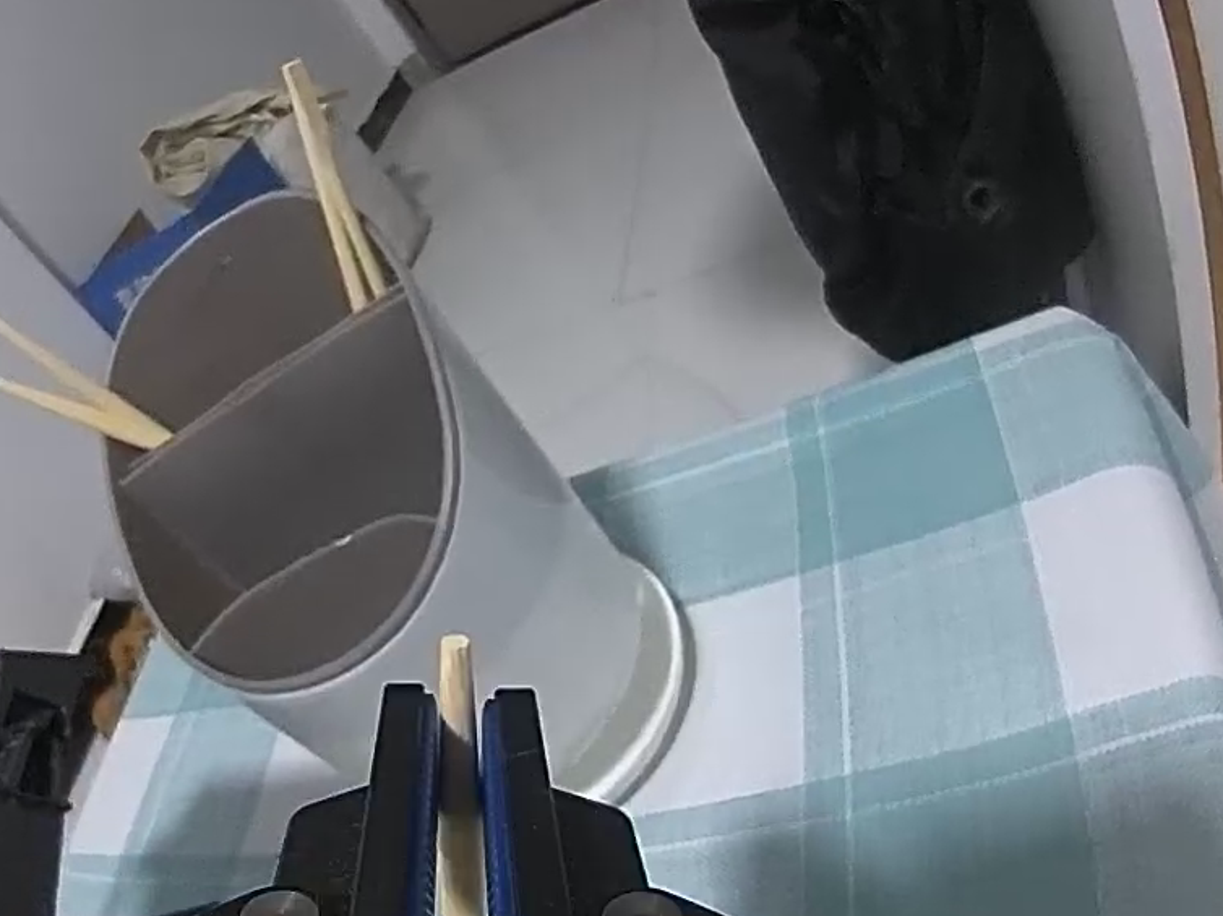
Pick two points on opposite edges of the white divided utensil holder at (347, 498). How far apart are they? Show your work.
Physical span ≈ 10.3 cm
Edge pixels: (213, 679), (521, 424)
Span in pixels = √((521 - 213)² + (679 - 424)²) = 400 px
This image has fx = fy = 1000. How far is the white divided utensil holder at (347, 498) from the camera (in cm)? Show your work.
Depth = focal length · physical span / span in pixels = 1000 · 10.3 / 400 = 25.8 cm
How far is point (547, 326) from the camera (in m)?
1.347
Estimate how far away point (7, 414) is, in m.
1.312
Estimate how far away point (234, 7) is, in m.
2.035
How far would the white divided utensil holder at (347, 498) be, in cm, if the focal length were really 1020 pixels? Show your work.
Depth = focal length · physical span / span in pixels = 1020 · 10.3 / 400 = 26.3 cm
